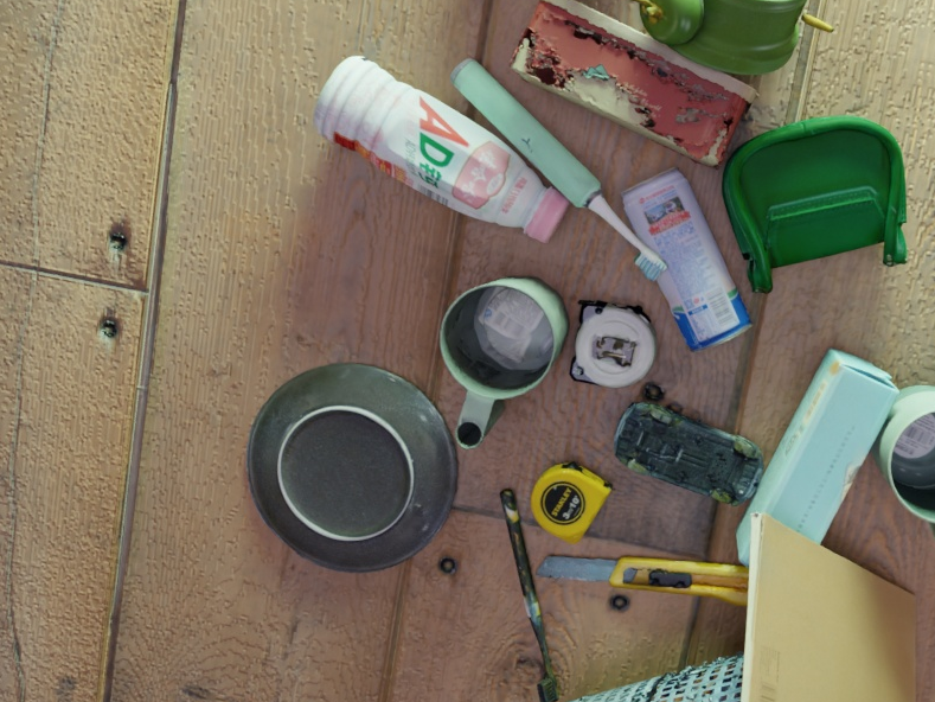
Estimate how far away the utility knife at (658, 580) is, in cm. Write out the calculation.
Opposite edges: (546, 557), (748, 587)
Actual size across the line of sight ≈ 16.6 cm
Apparent size = √((748 − 546)² + (587 − 557)²) = 204 px
Focal length ≈ 1090 px
Depth = focal length × actual size ÷ apparent size = 1090 × 16.6 ÷ 204 = 88.7 cm
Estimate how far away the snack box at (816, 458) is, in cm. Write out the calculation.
Opposite edges: (856, 356), (747, 566)
Actual size across the line of sight ≈ 18.0 cm
Apparent size = √((856 − 747)² + (566 − 356)²) = 237 px
Depth = focal length × actual size ÷ apparent size = 1090 × 18.0 ÷ 237 = 82.8 cm
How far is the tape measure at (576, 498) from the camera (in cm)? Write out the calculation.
Opposite edges: (589, 469), (547, 532)
Actual size across the line of sight ≈ 6.1 cm
Apparent size = √((589 − 547)² + (532 − 469)²) = 76 px
Depth = focal length × actual size ÷ apparent size = 1090 × 6.1 ÷ 76 = 87.5 cm
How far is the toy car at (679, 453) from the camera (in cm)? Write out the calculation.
Opposite edges: (617, 426), (759, 482)
Actual size across the line of sight ≈ 12.0 cm
Apparent size = √((759 − 617)² + (482 − 426)²) = 153 px
Depth = focal length × actual size ÷ apparent size = 1090 × 12.0 ÷ 153 = 85.5 cm
